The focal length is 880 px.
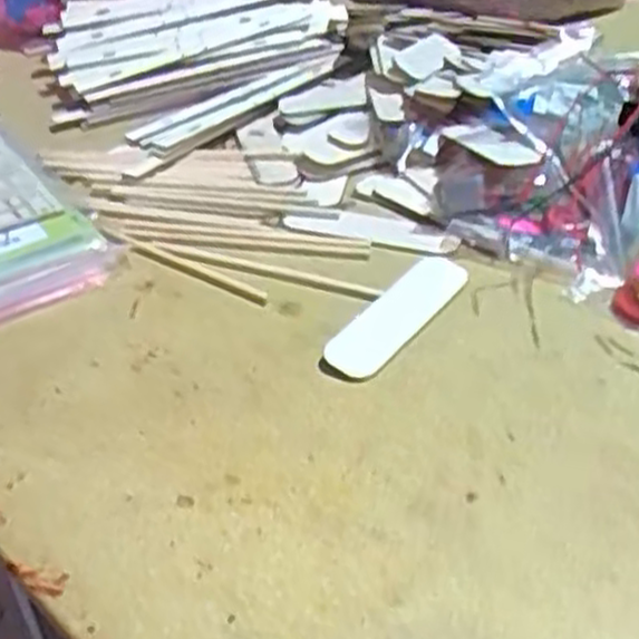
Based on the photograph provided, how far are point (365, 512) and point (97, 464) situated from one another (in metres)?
0.12

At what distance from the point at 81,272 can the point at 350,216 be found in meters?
0.16

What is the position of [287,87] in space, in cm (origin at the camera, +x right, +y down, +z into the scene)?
(-2.5, -17.9, 67.5)

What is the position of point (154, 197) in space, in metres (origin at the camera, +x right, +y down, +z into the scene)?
(-0.105, -0.077, 0.550)

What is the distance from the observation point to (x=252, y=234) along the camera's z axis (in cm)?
51.8

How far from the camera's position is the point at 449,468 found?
14.34 inches

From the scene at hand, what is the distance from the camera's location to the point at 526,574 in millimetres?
322

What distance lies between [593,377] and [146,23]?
49.4 centimetres

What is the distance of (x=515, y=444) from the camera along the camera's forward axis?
377 mm

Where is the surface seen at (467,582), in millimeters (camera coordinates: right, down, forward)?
(53, 94, 322)

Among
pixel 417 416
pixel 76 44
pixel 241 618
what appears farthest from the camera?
pixel 76 44

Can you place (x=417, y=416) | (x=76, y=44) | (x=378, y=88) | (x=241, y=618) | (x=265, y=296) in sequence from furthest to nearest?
1. (x=76, y=44)
2. (x=378, y=88)
3. (x=265, y=296)
4. (x=417, y=416)
5. (x=241, y=618)

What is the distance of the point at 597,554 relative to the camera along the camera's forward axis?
12.95 inches

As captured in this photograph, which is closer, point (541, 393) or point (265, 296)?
point (541, 393)

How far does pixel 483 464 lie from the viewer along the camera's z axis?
14.49 inches

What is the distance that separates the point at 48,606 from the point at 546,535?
18.6cm

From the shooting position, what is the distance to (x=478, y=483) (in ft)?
1.18

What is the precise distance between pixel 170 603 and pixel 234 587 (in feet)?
0.08

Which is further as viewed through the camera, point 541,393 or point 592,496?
point 541,393

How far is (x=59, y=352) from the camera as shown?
430 mm

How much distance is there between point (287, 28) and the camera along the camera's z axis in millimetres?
713

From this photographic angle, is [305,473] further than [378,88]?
No

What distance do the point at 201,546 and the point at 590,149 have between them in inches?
12.20
